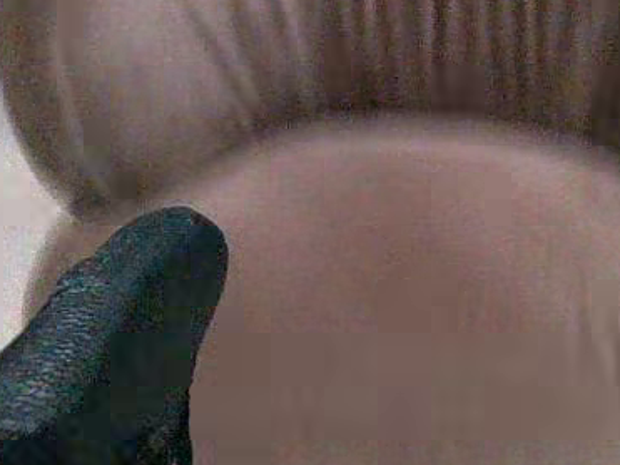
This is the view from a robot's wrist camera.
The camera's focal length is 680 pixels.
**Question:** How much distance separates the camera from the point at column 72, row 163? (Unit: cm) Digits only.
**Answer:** 71.0

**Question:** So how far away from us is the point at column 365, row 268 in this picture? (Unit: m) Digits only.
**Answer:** 0.617

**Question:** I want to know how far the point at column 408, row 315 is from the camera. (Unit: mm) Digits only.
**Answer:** 572

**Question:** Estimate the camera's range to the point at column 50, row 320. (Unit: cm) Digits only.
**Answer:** 7.1

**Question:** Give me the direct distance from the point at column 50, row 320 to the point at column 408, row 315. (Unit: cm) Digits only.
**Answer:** 51.6

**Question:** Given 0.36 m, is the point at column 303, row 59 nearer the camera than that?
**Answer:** no

